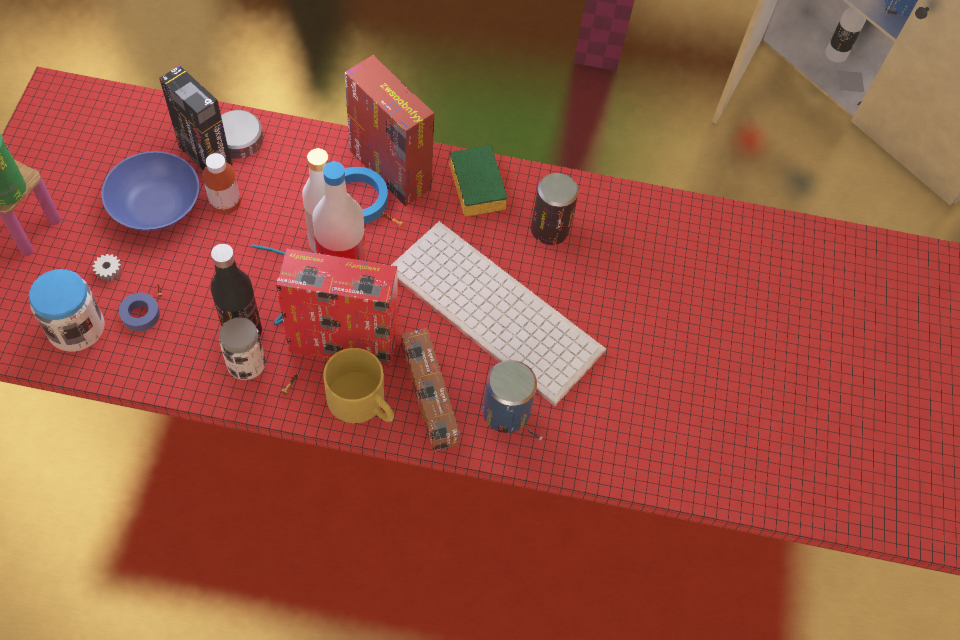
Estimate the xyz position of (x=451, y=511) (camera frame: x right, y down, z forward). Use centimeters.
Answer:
(-6.0, 40.1, 229.9)

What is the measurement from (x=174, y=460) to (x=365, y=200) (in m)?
0.801

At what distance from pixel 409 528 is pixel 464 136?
1.032 metres

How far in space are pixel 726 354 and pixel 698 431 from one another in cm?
14.9

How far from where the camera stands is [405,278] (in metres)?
1.791

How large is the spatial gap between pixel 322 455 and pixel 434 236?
71.5 cm

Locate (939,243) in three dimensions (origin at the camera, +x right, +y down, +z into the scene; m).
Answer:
(0.799, -0.133, 1.909)

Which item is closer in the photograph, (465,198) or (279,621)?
(465,198)

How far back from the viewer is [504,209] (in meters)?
1.883

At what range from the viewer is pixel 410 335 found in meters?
1.709

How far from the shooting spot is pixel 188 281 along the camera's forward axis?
178.0cm

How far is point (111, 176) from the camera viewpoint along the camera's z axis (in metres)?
1.818

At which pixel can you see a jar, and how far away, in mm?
(66, 310), 1613 mm

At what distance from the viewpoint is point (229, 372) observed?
5.573 ft

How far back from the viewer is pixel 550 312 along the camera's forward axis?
5.821 ft

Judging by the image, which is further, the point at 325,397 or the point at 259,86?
the point at 259,86

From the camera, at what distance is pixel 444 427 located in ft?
5.375

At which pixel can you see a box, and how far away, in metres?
(338,305), 1.573 metres

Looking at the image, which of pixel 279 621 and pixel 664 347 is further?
pixel 279 621
